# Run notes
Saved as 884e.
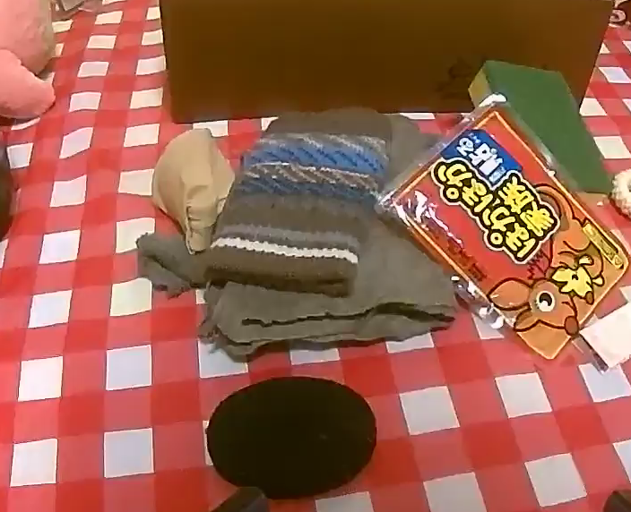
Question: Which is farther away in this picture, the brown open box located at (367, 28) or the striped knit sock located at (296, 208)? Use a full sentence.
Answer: Comparing how far the brown open box located at (367, 28) and the striped knit sock located at (296, 208) are from the camera, the farther is the brown open box.

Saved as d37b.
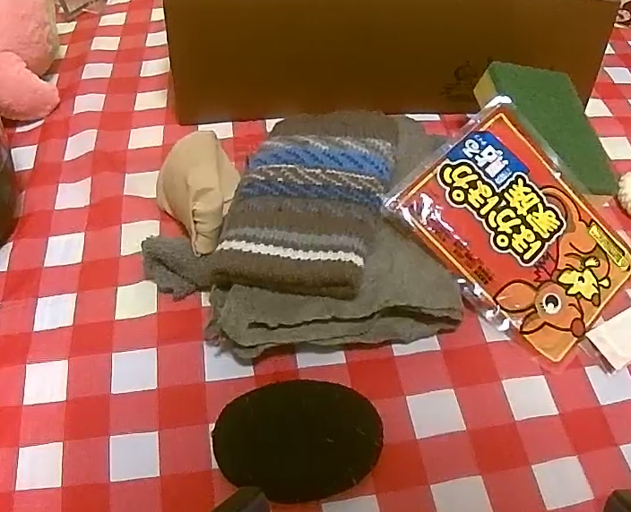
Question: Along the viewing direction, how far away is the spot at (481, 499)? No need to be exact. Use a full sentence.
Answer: From the viewpoint of this photo, the spot at (481, 499) is 313 mm away.

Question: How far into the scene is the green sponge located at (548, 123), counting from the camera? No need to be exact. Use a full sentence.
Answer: The green sponge located at (548, 123) appears at a camera distance of 436 mm.

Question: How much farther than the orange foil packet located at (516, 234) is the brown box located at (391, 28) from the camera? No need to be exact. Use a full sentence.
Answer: Taking the orange foil packet located at (516, 234) as the reference, the brown box located at (391, 28) is farther away by 84 mm.

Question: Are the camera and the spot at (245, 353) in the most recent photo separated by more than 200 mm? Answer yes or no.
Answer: yes

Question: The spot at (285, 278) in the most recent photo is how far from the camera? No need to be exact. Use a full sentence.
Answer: The camera is separated from the spot at (285, 278) in the most recent photo by 365 mm.

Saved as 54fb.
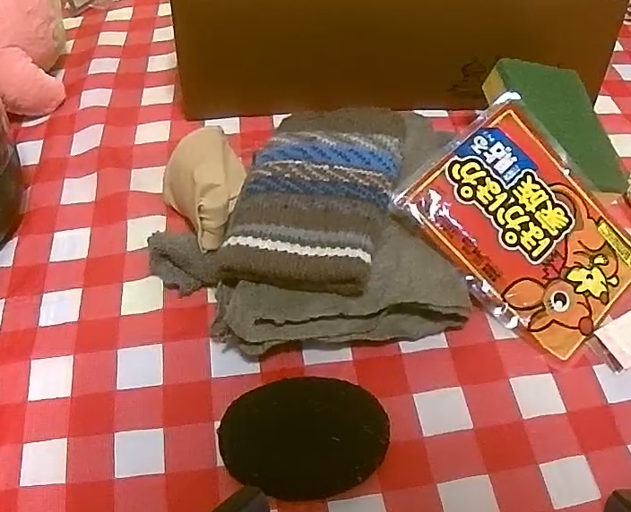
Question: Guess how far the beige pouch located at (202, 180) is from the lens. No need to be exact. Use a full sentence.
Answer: The range from the camera to the beige pouch located at (202, 180) is 414 mm.

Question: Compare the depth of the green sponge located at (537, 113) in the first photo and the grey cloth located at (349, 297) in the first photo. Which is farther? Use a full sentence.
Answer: Of the green sponge located at (537, 113) in the first photo and the grey cloth located at (349, 297) in the first photo, the more remote from the camera is the green sponge.

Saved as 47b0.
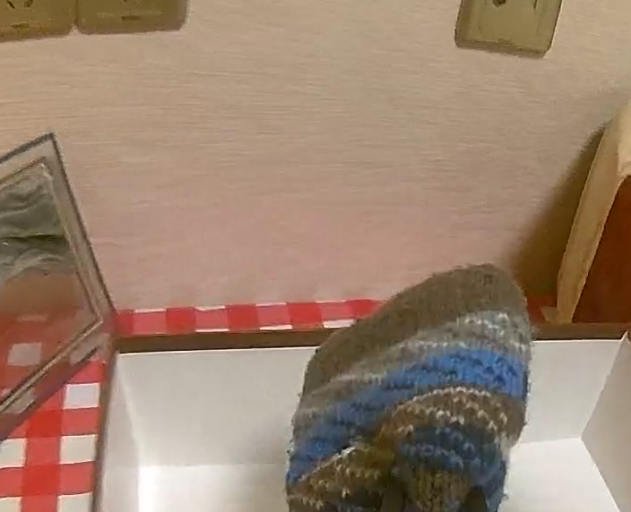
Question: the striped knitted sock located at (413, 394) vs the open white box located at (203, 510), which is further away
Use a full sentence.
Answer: Comparing the striped knitted sock located at (413, 394) with the open white box located at (203, 510), the object at greater depth is the open white box.

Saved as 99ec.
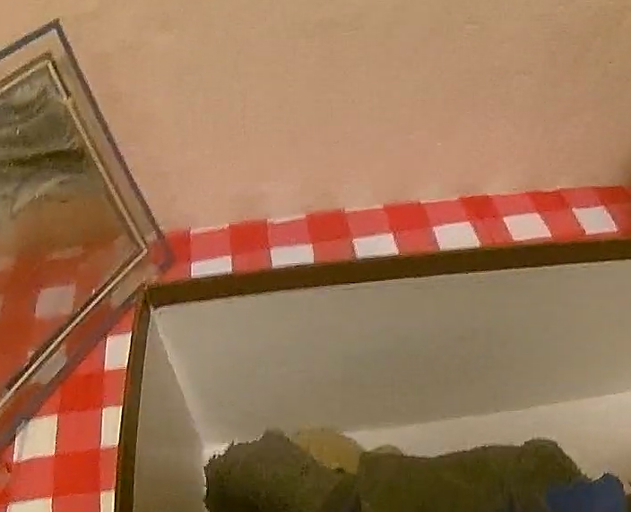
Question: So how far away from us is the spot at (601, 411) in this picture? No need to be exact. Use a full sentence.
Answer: The distance between the lens and the spot at (601, 411) is 331 mm.

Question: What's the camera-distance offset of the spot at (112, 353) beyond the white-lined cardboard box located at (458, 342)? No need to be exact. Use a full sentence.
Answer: Compared with the white-lined cardboard box located at (458, 342), the spot at (112, 353) is farther from the lens by 96 mm.

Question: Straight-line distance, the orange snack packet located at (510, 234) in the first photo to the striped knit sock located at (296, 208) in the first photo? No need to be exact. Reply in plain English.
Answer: Straight-line distance, the orange snack packet located at (510, 234) in the first photo to the striped knit sock located at (296, 208) in the first photo: 129 mm.

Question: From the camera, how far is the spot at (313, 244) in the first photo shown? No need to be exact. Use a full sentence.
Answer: From the lens, the spot at (313, 244) in the first photo shown is about 372 mm away.

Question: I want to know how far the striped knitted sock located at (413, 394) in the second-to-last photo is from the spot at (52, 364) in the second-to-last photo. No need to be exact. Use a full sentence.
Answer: Measured point to point, the striped knitted sock located at (413, 394) in the second-to-last photo and the spot at (52, 364) in the second-to-last photo are 420 mm apart.

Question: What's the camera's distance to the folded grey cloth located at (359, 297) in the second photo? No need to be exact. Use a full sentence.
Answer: The distance from the camera to the folded grey cloth located at (359, 297) in the second photo is 371 mm.

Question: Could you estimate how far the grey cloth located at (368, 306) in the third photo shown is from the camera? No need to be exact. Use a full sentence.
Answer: The grey cloth located at (368, 306) in the third photo shown sits 365 mm from the camera.

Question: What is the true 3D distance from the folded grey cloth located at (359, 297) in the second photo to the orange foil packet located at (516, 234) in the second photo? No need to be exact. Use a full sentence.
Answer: In the real scene, the folded grey cloth located at (359, 297) in the second photo and the orange foil packet located at (516, 234) in the second photo are separated by 105 mm, point to point.

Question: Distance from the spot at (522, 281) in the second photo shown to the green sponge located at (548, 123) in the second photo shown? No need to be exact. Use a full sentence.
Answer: The spot at (522, 281) in the second photo shown lies at a distance from the green sponge located at (548, 123) in the second photo shown of about 126 mm.

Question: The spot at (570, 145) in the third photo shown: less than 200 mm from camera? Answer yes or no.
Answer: no

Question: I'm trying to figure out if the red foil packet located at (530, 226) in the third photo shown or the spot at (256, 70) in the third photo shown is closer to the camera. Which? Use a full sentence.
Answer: Of the red foil packet located at (530, 226) in the third photo shown and the spot at (256, 70) in the third photo shown, the lower depth value goes to the red foil packet located at (530, 226) in the third photo shown.

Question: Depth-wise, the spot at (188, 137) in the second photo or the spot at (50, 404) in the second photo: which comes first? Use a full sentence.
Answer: Of the two, the spot at (188, 137) in the second photo and the spot at (50, 404) in the second photo, the one nearest the camera is the spot at (50, 404) in the second photo.

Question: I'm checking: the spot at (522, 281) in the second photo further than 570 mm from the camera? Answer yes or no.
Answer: no

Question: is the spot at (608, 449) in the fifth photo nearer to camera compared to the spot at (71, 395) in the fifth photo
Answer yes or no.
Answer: yes

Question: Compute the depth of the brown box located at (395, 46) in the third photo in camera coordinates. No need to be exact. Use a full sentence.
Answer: From where the picture was taken, the brown box located at (395, 46) in the third photo is about 486 mm away.

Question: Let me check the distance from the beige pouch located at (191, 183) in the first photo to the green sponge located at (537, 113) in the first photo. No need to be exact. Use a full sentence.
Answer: The 3D distance between the beige pouch located at (191, 183) in the first photo and the green sponge located at (537, 113) in the first photo comes to 237 mm.

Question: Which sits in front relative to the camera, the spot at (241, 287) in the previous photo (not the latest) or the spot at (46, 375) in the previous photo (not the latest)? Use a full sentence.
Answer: Comparing how far the spot at (241, 287) in the previous photo (not the latest) and the spot at (46, 375) in the previous photo (not the latest) are from the camera, the nearer is the spot at (46, 375) in the previous photo (not the latest).

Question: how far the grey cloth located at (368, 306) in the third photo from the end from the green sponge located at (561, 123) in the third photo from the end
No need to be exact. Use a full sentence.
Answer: Between the grey cloth located at (368, 306) in the third photo from the end and the green sponge located at (561, 123) in the third photo from the end, the distance is 194 mm.

